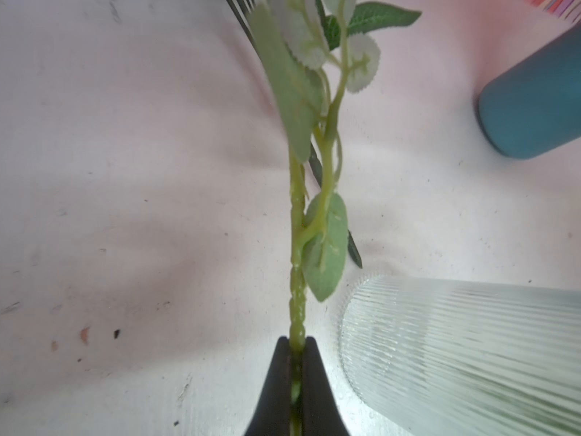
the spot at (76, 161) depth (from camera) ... 5.7 in
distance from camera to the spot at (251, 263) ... 6.5 in
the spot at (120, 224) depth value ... 5.7 in
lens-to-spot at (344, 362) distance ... 6.7 in
